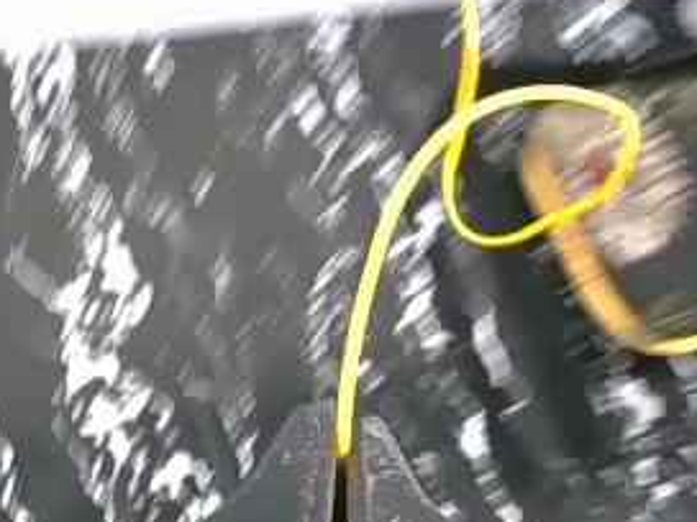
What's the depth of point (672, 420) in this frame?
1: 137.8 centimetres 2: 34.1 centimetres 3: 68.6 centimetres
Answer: 3: 68.6 centimetres
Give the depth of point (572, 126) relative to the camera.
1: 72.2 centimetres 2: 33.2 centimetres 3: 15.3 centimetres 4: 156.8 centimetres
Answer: 1: 72.2 centimetres
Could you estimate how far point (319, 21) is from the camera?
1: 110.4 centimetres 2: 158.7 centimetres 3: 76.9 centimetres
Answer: 3: 76.9 centimetres
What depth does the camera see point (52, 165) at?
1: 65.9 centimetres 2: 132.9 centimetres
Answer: 1: 65.9 centimetres
